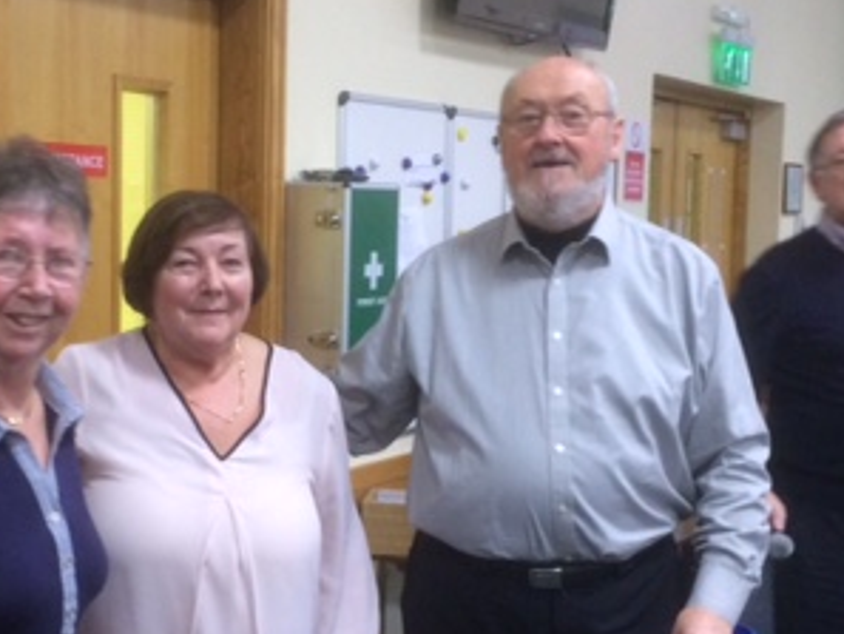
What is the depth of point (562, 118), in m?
2.249
